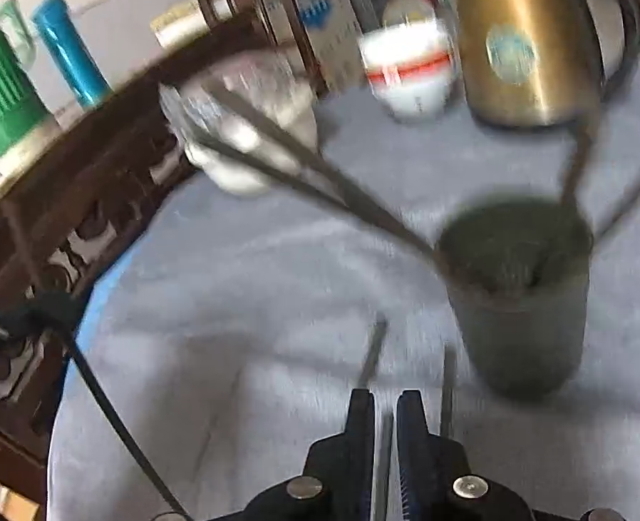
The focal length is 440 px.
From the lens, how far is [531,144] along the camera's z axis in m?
0.417

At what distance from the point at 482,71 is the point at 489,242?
269mm

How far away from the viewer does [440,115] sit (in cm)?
53.0

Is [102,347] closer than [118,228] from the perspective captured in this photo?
Yes

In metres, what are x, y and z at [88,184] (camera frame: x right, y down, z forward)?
(-0.342, -0.114, 0.575)

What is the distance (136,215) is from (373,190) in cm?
40.1

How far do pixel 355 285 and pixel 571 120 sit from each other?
290mm

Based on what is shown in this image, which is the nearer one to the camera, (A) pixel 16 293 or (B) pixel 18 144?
(A) pixel 16 293

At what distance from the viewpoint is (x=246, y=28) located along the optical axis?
2.866 feet

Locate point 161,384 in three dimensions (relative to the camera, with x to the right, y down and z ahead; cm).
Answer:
(-15.1, 11.3, 38.1)

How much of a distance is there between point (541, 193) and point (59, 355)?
0.619 m

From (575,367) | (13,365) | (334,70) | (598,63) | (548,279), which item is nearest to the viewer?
(548,279)

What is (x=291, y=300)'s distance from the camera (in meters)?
0.390

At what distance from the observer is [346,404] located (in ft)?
0.951

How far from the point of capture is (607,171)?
0.342 metres

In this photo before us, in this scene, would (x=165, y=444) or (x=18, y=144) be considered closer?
(x=165, y=444)

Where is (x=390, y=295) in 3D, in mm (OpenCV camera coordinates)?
(56, 28, 344)

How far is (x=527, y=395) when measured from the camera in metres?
0.228

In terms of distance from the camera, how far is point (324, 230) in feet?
1.464

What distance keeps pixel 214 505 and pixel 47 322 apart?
0.180 metres

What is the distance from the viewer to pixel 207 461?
11.81 inches

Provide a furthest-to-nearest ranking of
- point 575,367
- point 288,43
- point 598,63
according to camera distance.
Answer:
point 288,43 > point 598,63 > point 575,367

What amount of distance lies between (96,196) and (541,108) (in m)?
0.594
